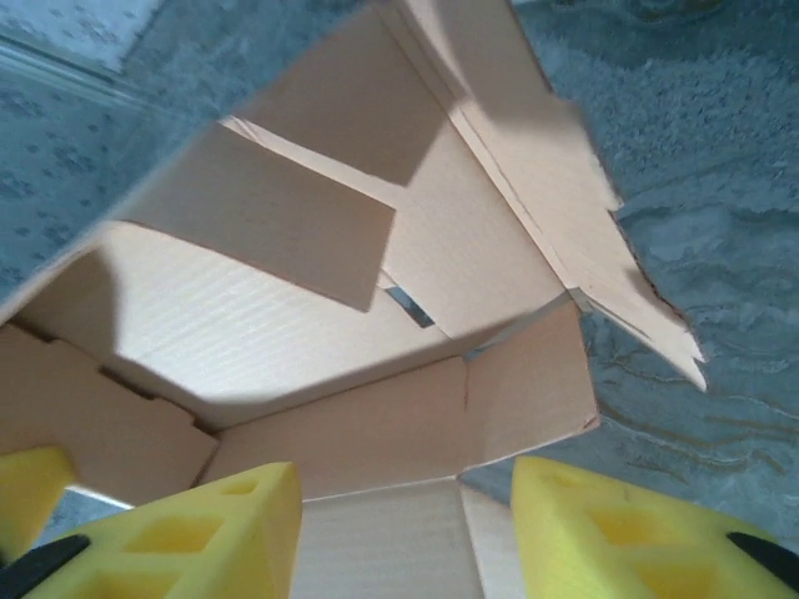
Homework: given the wrist camera view, must the robot's hand move up or down to point directly at the box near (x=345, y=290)?
Up
Is the box beyond where the jaws end up after a 0.03 metres advance along their pointing direction? Return a boolean.
False
Work out how far left or right the box is from the claw. Report lengths in meters.
0.012 metres to the left
